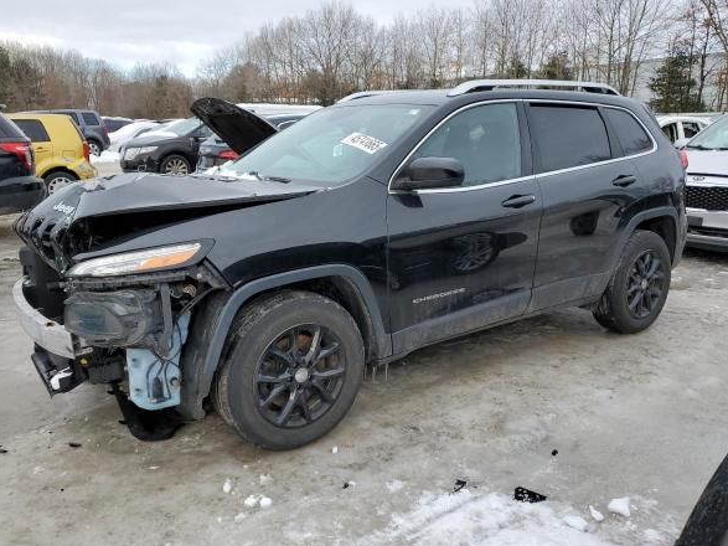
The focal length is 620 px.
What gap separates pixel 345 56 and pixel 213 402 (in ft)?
151

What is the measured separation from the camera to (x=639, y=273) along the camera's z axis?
15.3 feet

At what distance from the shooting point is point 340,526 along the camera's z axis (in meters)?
2.58

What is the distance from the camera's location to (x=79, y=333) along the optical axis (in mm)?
2613

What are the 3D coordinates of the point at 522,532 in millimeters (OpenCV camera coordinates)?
(646, 1057, 2522)

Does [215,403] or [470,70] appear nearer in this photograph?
[215,403]

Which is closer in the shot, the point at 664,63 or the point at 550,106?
the point at 550,106

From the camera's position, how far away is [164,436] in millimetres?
3231

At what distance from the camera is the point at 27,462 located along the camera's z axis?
304 centimetres

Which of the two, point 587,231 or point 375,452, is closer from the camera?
point 375,452

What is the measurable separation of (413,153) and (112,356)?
184 centimetres

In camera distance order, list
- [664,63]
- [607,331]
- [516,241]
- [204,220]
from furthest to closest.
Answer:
[664,63], [607,331], [516,241], [204,220]

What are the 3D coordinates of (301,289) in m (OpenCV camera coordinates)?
(-0.31, 0.08, 3.09)

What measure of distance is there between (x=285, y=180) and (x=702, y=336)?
3546mm

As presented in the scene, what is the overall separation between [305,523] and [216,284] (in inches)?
42.8

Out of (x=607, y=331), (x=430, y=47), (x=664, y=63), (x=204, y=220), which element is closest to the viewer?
(x=204, y=220)

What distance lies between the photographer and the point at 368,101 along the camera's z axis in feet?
13.4

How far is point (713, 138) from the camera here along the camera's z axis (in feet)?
28.0

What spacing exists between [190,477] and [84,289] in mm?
1019

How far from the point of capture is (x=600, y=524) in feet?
8.52

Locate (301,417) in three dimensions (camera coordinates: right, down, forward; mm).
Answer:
(-312, 727, 3101)

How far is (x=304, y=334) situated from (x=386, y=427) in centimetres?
77

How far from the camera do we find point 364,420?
348 cm
